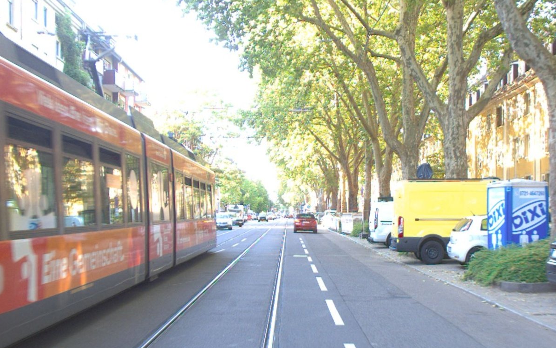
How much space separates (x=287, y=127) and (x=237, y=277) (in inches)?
1899

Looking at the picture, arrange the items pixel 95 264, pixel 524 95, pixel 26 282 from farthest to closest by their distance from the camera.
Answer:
pixel 524 95 > pixel 95 264 > pixel 26 282

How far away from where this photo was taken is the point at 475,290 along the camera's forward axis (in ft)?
48.9

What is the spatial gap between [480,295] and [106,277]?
727 cm

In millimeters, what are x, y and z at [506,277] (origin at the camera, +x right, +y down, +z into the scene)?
(4633, 1981, 14930)

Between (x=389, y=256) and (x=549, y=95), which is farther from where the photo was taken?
(x=389, y=256)

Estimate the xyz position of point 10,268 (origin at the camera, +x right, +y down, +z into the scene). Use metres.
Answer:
(-2.50, 0.85, 7.08)

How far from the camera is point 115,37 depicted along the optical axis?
57.0ft

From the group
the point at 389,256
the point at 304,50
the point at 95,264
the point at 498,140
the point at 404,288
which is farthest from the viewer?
the point at 498,140

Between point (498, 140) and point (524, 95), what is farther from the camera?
point (498, 140)

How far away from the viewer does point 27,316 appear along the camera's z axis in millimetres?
7594

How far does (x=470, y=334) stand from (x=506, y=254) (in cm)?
670

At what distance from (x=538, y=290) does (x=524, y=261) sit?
79cm

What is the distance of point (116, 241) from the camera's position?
1154cm

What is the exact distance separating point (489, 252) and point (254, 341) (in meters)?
9.37

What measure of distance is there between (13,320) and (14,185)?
125 centimetres

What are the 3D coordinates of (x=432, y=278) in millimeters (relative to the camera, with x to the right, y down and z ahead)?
(3792, 2443, 18147)

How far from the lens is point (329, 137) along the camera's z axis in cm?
7525

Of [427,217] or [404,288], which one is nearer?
[404,288]

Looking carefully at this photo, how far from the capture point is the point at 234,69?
40.3 m

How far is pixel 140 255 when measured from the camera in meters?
13.3

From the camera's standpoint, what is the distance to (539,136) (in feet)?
168

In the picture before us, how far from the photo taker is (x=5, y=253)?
703 cm
